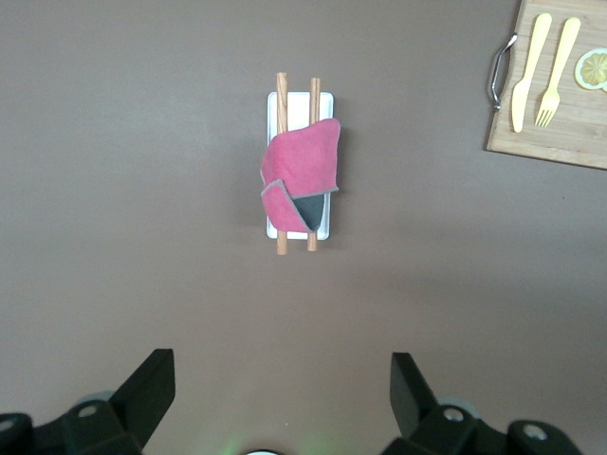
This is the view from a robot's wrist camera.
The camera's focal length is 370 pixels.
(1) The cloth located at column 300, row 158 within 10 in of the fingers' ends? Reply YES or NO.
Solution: NO
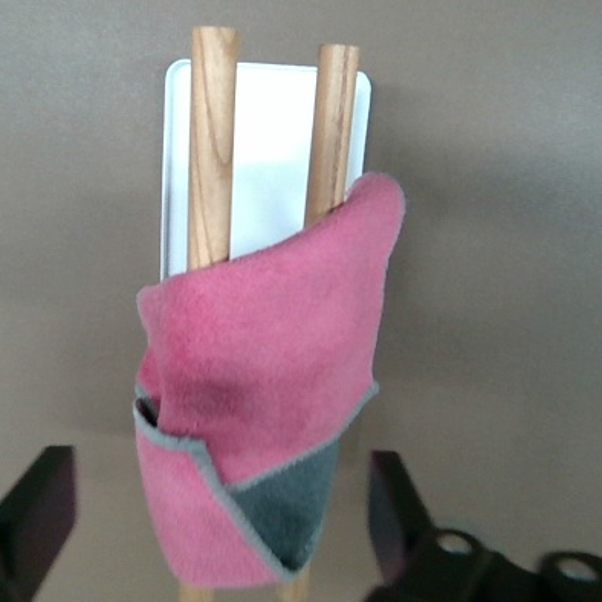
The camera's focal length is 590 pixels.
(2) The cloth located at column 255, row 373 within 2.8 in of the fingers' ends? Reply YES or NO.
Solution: YES
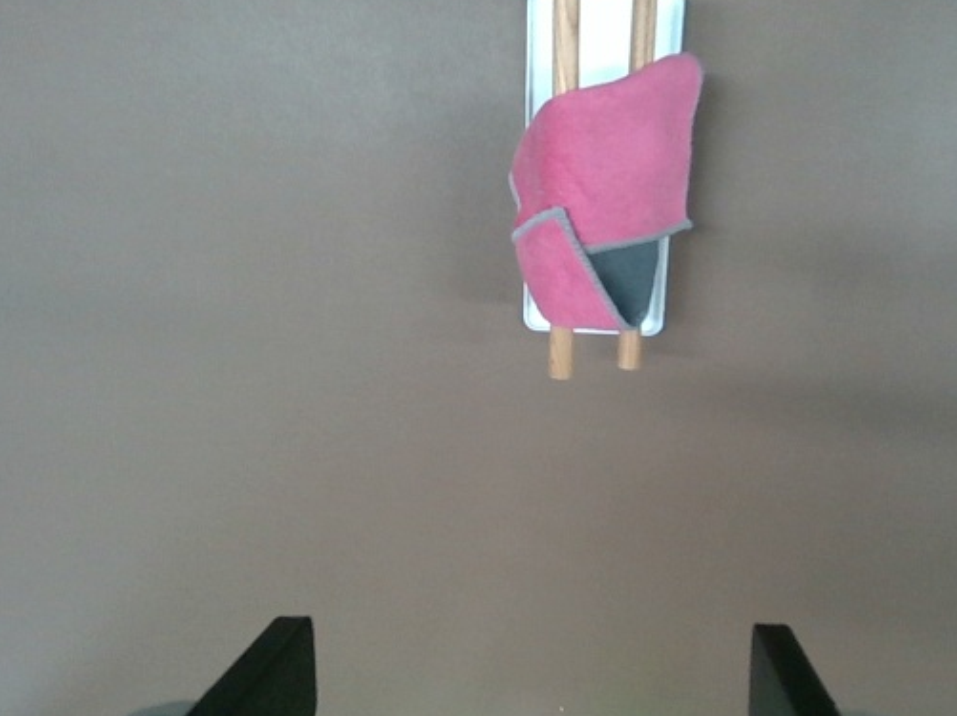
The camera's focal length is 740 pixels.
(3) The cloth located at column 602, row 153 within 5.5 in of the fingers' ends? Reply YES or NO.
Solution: NO
